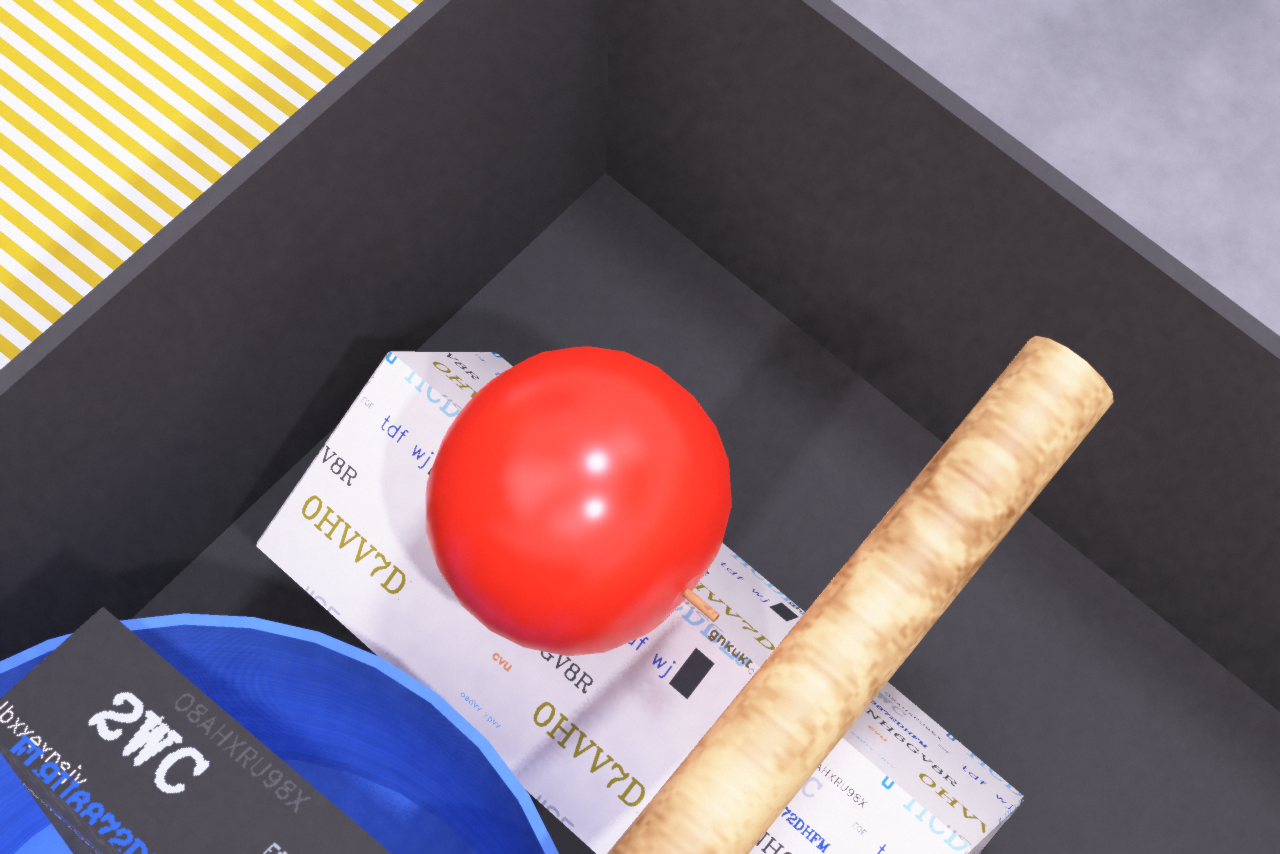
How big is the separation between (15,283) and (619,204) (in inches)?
7.91

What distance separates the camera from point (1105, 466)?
670mm

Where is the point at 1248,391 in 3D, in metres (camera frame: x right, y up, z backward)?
(0.155, 0.009, -0.586)

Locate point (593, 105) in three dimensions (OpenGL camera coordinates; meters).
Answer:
(-0.015, 0.102, -0.727)

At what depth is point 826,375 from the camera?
745 millimetres

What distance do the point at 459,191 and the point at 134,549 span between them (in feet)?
0.469

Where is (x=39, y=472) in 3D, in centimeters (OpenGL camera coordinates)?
(-15.5, -1.2, -59.4)

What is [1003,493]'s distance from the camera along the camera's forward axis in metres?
0.532

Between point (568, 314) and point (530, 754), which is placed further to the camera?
point (568, 314)

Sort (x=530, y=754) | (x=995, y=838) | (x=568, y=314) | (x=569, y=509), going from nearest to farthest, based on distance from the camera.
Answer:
(x=569, y=509), (x=530, y=754), (x=995, y=838), (x=568, y=314)

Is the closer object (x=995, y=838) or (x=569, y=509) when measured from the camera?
(x=569, y=509)

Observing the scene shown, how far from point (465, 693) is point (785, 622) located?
0.305 feet

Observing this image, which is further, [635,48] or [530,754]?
[635,48]

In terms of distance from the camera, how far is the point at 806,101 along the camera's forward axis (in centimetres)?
64.2

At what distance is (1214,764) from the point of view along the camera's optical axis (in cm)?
69.5

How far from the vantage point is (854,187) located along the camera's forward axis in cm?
65.7

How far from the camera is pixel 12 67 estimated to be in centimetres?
78.9

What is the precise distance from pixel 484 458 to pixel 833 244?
184 millimetres

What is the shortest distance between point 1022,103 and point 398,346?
123.4 cm

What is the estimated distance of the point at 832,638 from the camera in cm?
52.3

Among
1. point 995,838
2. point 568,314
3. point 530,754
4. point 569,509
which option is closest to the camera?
point 569,509

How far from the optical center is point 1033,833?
2.248 feet

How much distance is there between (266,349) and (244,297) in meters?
0.035
